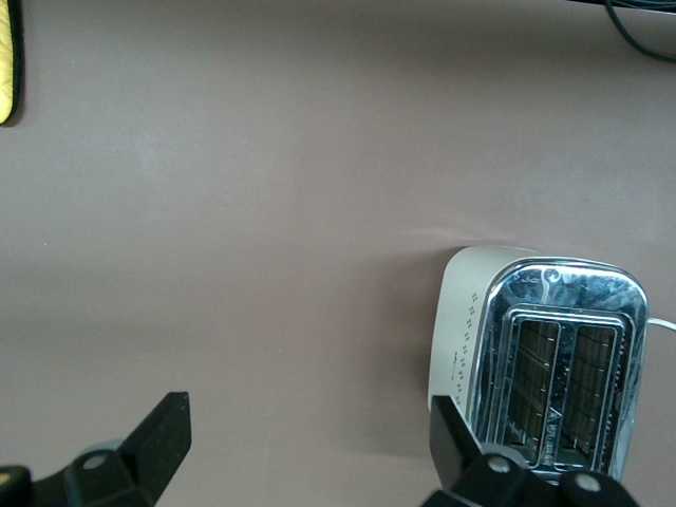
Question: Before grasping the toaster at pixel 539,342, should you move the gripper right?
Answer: Yes

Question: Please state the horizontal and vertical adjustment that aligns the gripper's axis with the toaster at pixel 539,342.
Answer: Right 8.0in, down 2.0in

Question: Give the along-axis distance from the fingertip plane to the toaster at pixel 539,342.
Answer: About 8.6in

